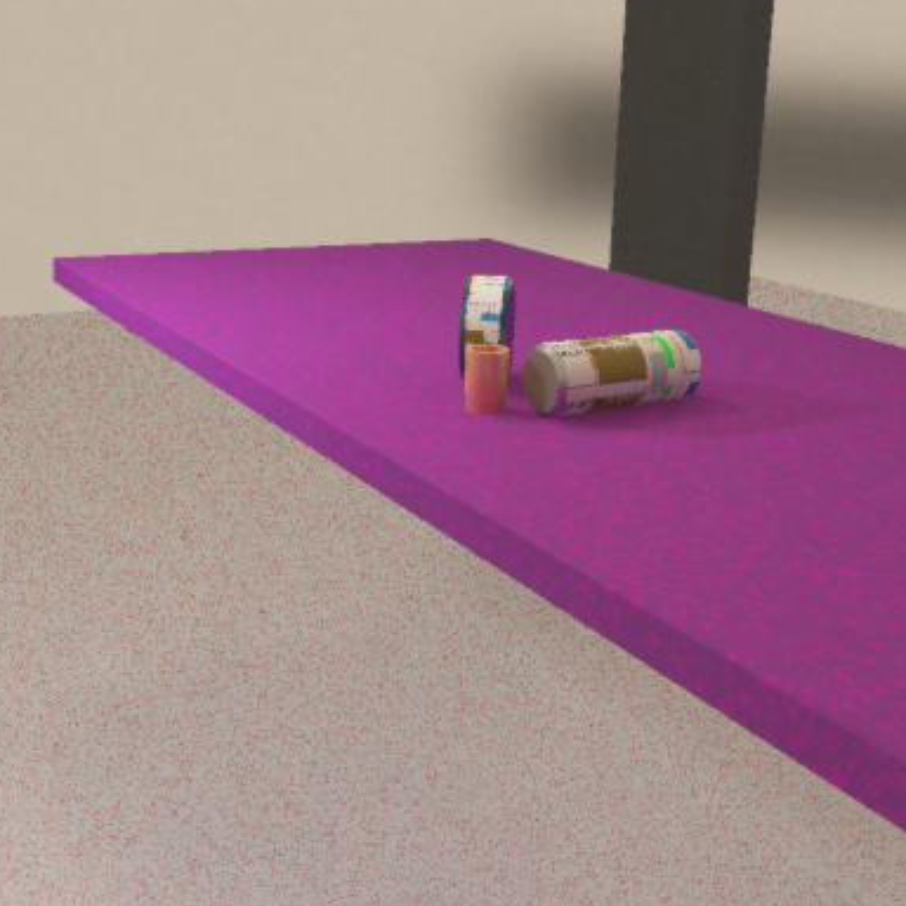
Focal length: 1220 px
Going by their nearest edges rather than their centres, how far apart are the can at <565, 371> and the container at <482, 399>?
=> approximately 1 centimetre
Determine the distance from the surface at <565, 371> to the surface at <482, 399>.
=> approximately 7 centimetres
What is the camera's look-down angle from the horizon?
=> approximately 18 deg
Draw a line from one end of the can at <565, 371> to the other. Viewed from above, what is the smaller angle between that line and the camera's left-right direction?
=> approximately 31 deg
